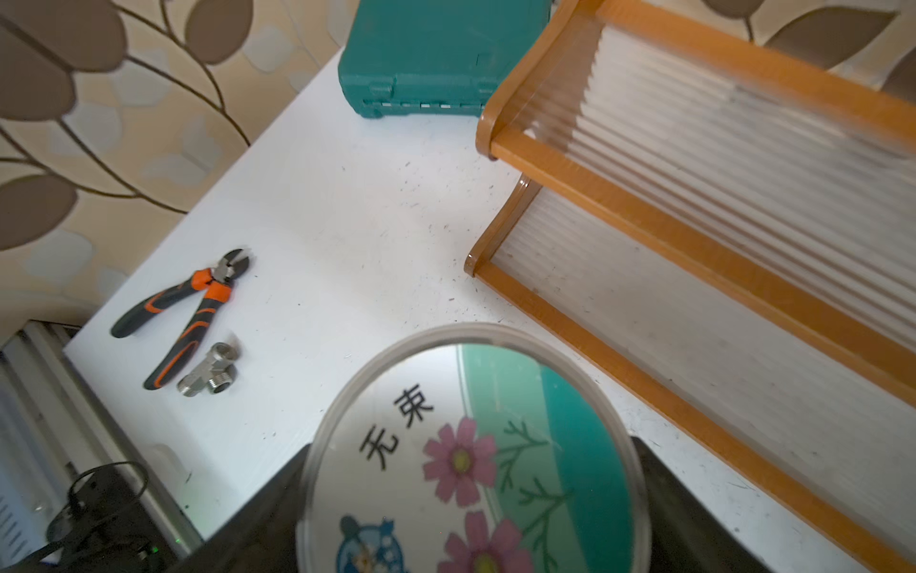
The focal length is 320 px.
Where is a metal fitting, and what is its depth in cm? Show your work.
Location: (210, 369)
Edges: (199, 363), (226, 388)
Size in the image = √((226 − 199)² + (388 − 363)²) = 37 px
Physical size ≈ 3.6 cm
Distance = focal length × physical size / size in the image = 320 × 3.6 / 37 = 31.1 cm
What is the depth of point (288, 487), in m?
0.070
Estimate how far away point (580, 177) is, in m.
0.189
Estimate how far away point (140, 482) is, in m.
0.318
